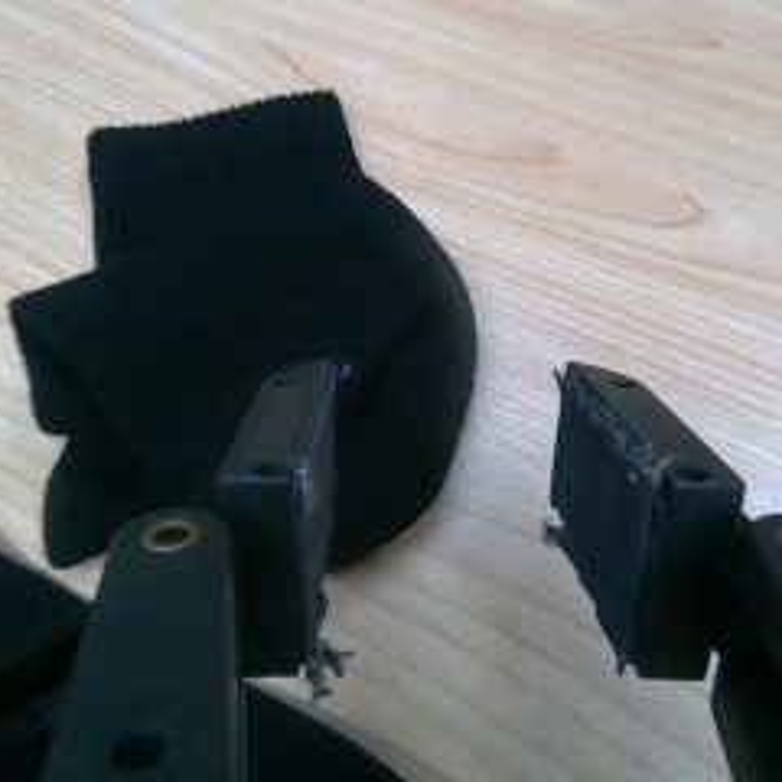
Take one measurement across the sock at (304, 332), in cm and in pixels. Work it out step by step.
Physical size ≈ 9.5 cm
Edge pixels: (30, 374), (472, 307)
Size in pixels = √((472 - 30)² + (374 - 307)²) = 447 px
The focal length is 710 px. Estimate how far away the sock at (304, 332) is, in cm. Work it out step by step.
Distance = focal length × physical size / size in pixels = 710 × 9.5 / 447 = 15.1 cm
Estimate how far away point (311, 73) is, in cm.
21.6
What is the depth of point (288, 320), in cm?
14.7
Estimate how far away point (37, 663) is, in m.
0.061
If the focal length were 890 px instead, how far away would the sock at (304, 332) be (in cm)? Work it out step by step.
Distance = focal length × physical size / size in pixels = 890 × 9.5 / 447 = 18.9 cm
